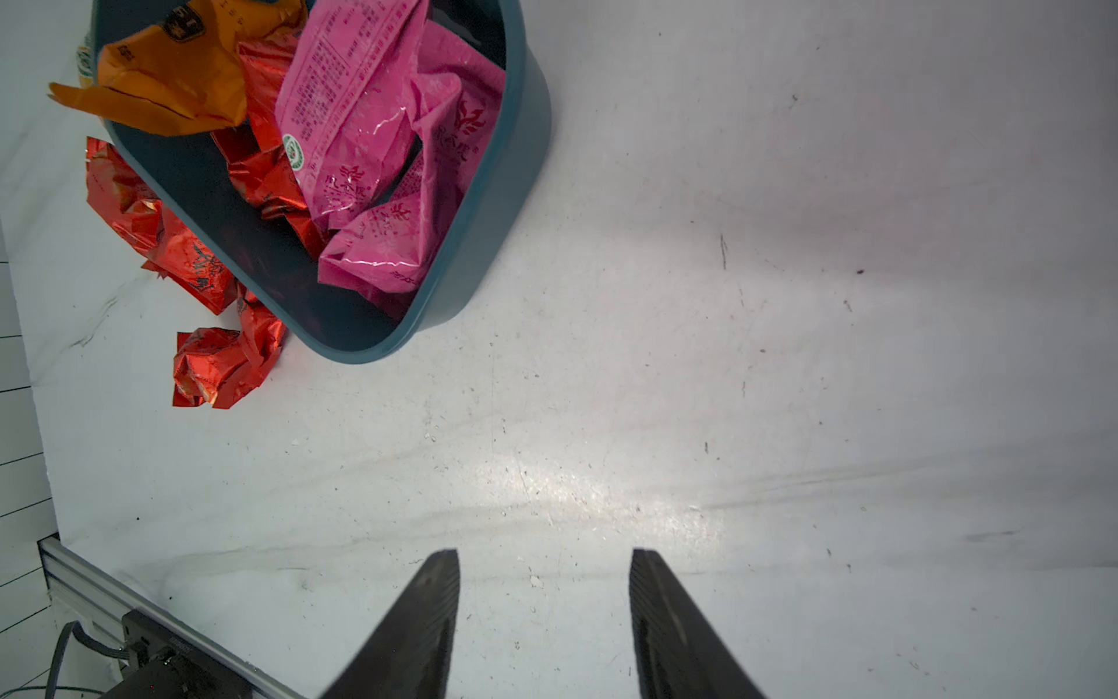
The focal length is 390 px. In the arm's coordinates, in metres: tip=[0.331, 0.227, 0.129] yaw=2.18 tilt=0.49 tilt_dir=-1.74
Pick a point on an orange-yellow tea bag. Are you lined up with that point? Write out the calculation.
Orange-yellow tea bag: pixel (169, 88)
Where the gripper would land: (628, 430)
Error right in the image ≈ -0.200 m
Error up in the image ≈ 0.148 m
Image right, in the arm's axes = (cos(yaw), sin(yaw)) = (cos(2.18), sin(2.18)) = (-0.572, 0.820)
Image up, in the arm's axes = (-sin(yaw), cos(yaw)) = (-0.820, -0.572)
Move = error right × image right + error up × image up = -0.200 × (-0.572, 0.820) + 0.148 × (-0.820, -0.572) = (-0.007, -0.249) m
Target = tip + move = (0.331, 0.227) + (-0.007, -0.249) = (0.324, -0.022) m
Distance to move = √((-0.007)² + (-0.249)²) = 0.249 m
Lined up (within 0.02 m)? 0.249 ≥ 0.02, so no
